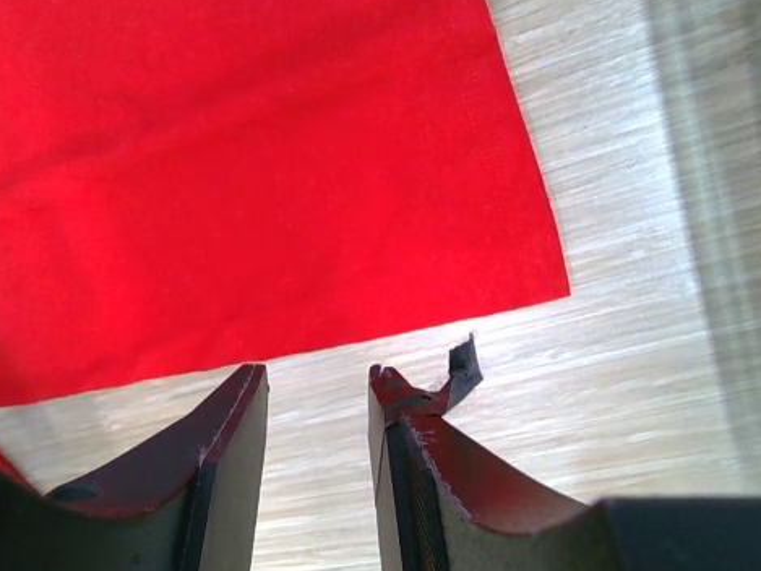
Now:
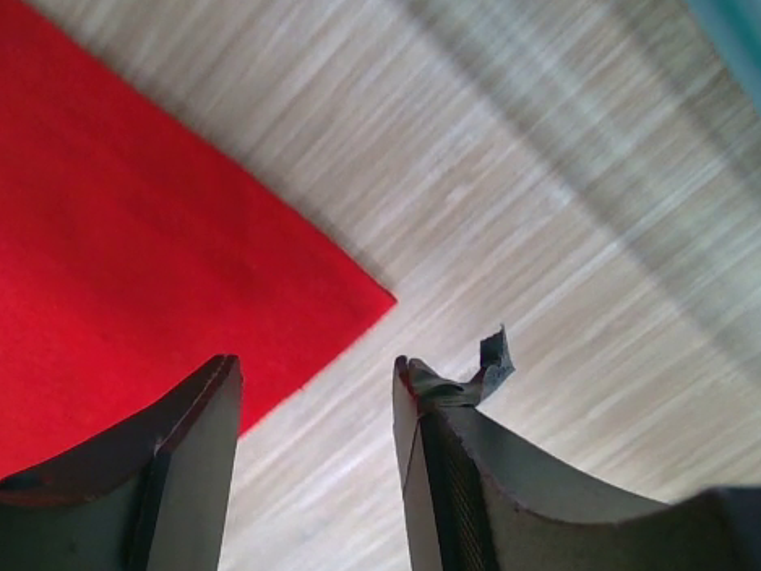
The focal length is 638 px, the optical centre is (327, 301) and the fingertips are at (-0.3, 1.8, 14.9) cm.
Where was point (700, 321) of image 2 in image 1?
[729, 411]
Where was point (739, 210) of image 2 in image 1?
out of view
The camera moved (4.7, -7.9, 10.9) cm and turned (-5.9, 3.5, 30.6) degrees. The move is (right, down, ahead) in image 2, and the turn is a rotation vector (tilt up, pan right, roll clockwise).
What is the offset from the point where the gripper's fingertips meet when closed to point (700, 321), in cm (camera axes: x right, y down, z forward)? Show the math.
Match in image 1: (729, 411)
Lens distortion: small
With the camera's turn undone = (729, 411) rotated by (5.9, -3.5, -30.6) degrees = (663, 143)
Parallax in y = 143 - 321 = -178 px
Pixels from centre = 143 - 301 = -158 px
Depth = (focal length · move down - pixels from centre · move ahead) / parallax = (638 · (-7.9) - (-158) · 10.9) / (-178) = (-5040.2 - (-1722.2)) / (-178) = -3318 / (-178) = 18.6 cm
Right of the camera ≈ 11.0 cm
Down from the camera ≈ 0.6 cm
Offset = (right, down, depth) - fingertips = (11.0, 0.6, 18.6) - (-0.3, 1.8, 14.9) = (11.3, -1.2, 3.7) cm
Between the fingers? no
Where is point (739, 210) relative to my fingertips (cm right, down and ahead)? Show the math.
Match in image 1: out of view, so can't triangulate
Depth by eye ≈ 16.6 cm
Right of the camera ≈ 10.9 cm
Down from the camera ≈ -2.4 cm
Offset = (right, down, depth) - fingertips = (10.9, -2.4, 16.6) - (-0.3, 1.8, 14.9) = (11.2, -4.2, 1.7) cm
Between the fingers? no
